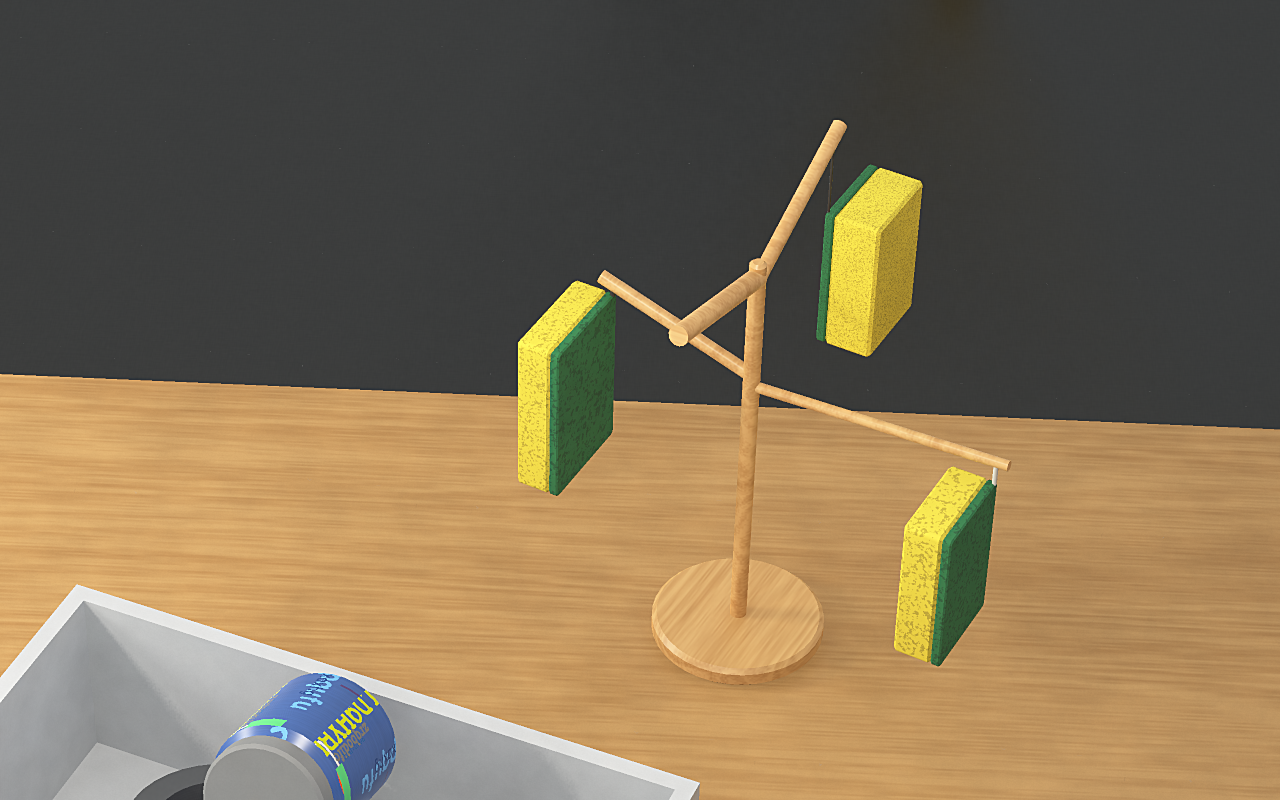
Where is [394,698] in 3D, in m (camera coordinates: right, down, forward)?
(-0.141, 0.172, 2.108)

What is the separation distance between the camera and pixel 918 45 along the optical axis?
451.1cm

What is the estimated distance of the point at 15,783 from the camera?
7.041ft

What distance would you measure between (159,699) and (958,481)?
1.620 ft

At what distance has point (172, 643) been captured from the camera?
215.7cm

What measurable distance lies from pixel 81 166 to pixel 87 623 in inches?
84.79

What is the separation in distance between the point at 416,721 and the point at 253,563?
302 millimetres

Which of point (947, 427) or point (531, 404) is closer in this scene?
point (531, 404)

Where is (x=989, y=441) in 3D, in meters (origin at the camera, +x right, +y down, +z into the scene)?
(0.237, 0.028, 2.491)

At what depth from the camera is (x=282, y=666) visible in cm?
213.0

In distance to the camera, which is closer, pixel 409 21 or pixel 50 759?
pixel 50 759

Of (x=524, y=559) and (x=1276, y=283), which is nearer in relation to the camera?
(x=524, y=559)

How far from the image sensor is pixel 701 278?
4.131 metres

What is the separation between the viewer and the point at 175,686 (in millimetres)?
2179

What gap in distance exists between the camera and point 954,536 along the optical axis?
212.5cm

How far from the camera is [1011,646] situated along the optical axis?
233.3 cm

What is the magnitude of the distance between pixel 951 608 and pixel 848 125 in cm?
225.5
